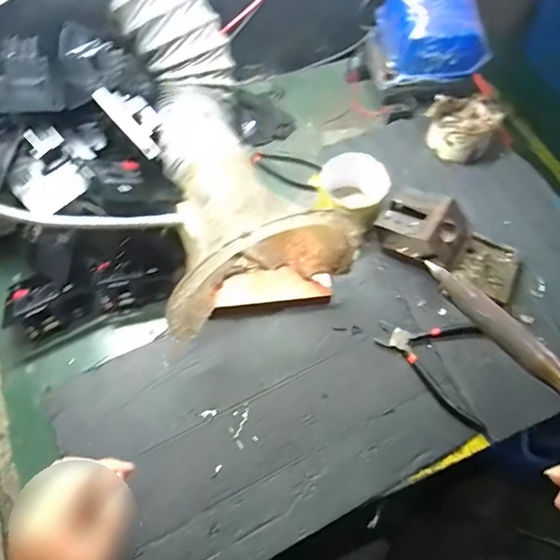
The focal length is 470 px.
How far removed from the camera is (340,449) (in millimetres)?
504

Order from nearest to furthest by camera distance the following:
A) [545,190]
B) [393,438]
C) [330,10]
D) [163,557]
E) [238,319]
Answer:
[163,557]
[393,438]
[238,319]
[545,190]
[330,10]

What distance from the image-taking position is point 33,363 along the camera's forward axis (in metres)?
0.54

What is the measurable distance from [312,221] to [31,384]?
36.9 cm

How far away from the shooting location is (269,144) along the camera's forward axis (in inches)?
26.59

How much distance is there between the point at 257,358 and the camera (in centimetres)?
54.5

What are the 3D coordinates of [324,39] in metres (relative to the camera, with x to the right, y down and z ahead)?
(0.071, -0.384, 0.758)

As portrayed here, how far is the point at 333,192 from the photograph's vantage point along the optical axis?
0.65m

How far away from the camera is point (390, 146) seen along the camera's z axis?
69.5 cm

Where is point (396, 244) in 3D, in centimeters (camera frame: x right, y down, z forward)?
(15.1, -4.6, 61.4)

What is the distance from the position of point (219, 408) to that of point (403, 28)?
0.53 meters

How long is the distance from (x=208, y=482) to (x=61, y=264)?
0.951 feet

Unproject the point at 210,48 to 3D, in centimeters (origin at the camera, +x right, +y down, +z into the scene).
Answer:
(-8.5, -28.4, 58.4)

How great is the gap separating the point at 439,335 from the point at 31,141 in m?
0.50

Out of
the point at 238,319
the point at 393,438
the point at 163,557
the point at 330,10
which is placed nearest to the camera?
the point at 163,557

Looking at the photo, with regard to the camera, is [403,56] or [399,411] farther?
[403,56]

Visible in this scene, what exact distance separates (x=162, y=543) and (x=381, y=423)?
0.25 m

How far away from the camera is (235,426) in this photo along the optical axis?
512mm

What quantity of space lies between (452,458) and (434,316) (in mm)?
163

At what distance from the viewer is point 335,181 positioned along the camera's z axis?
0.63 metres

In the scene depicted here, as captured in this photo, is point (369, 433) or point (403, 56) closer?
point (369, 433)

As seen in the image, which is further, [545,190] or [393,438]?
[545,190]

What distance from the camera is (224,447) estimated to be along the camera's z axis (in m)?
0.50
